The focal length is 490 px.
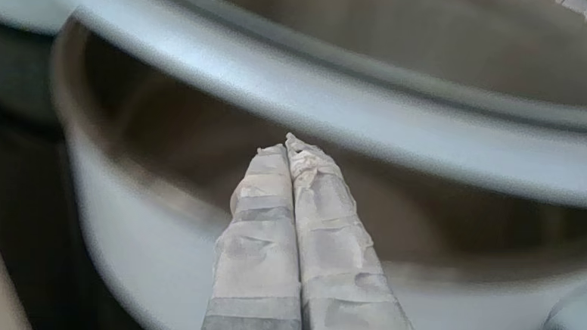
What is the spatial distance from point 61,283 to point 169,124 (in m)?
0.14

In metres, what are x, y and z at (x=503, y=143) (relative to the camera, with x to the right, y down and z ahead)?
(0.060, -0.006, 0.146)

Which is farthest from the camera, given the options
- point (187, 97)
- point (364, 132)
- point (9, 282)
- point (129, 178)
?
point (187, 97)

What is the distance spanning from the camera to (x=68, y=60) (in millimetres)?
227

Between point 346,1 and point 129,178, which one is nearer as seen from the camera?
point 129,178

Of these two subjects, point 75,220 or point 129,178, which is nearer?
point 129,178

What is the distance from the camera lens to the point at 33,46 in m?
0.45

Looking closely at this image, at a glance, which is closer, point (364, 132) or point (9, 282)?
point (364, 132)

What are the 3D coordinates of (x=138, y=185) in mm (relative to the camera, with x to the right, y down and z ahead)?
(-56, 7, 171)

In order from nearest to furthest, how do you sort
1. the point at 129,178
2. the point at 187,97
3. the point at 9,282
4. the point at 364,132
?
the point at 364,132 → the point at 129,178 → the point at 9,282 → the point at 187,97

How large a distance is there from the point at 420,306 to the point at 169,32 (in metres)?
0.12

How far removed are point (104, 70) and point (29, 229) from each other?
107mm

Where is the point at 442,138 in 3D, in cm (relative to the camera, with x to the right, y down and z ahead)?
(4.2, -0.7, 14.1)

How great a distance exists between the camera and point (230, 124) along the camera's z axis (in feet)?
1.27

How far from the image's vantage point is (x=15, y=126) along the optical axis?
1.157 feet

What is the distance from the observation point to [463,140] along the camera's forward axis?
14.3 centimetres

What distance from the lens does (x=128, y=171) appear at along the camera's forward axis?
173mm

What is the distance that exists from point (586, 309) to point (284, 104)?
0.494ft

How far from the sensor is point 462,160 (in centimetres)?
14.3

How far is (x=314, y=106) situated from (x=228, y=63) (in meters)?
0.03

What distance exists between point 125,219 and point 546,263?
15.8 cm

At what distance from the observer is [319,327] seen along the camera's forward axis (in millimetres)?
78

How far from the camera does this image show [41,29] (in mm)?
453
